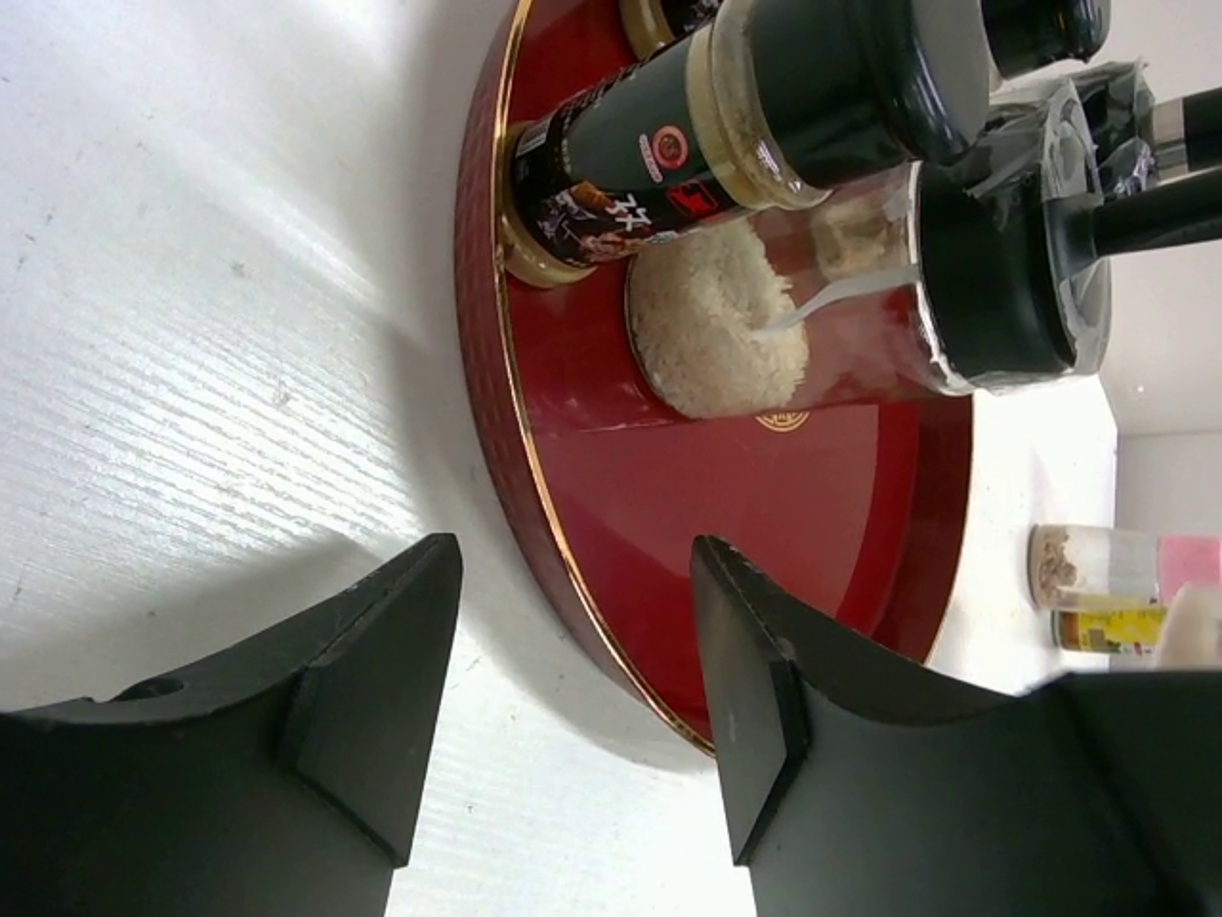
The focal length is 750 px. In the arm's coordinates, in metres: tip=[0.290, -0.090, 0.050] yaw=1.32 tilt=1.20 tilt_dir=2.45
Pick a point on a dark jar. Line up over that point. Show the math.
Dark jar: pixel (791, 100)
Going straight down, the gripper lands at: (459, 553)
Gap right in the image ≈ -0.002 m
Gap up in the image ≈ 0.074 m
Image right, in the arm's axes = (cos(yaw), sin(yaw)) = (cos(1.32), sin(1.32)) = (0.248, 0.969)
Image up, in the arm's axes = (-sin(yaw), cos(yaw)) = (-0.969, 0.248)
Move = gap right × image right + gap up × image up = -0.002 × (0.248, 0.969) + 0.074 × (-0.969, 0.248) = (-0.072, 0.016) m
Goal = tip + move = (0.290, -0.090) + (-0.072, 0.016) = (0.218, -0.074) m
Distance to move = √((-0.072)² + 0.016²) = 0.074 m
Already lined up (within 0.02 m)? 0.074 ≥ 0.02, so no
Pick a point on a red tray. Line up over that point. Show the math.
Red tray: pixel (846, 497)
Going straight down, the gripper lands at: (459, 553)
Gap right in the image ≈ 0.198 m
Gap up in the image ≈ 0.025 m
Image right, in the arm's axes = (cos(yaw), sin(yaw)) = (cos(1.32), sin(1.32)) = (0.248, 0.969)
Image up, in the arm's axes = (-sin(yaw), cos(yaw)) = (-0.969, 0.248)
Move = gap right × image right + gap up × image up = 0.198 × (0.248, 0.969) + 0.025 × (-0.969, 0.248) = (0.025, 0.198) m
Goal = tip + move = (0.290, -0.090) + (0.025, 0.198) = (0.315, 0.108) m
Distance to move = √(0.025² + 0.198²) = 0.200 m
Already lined up (within 0.02 m)? 0.200 ≥ 0.02, so no
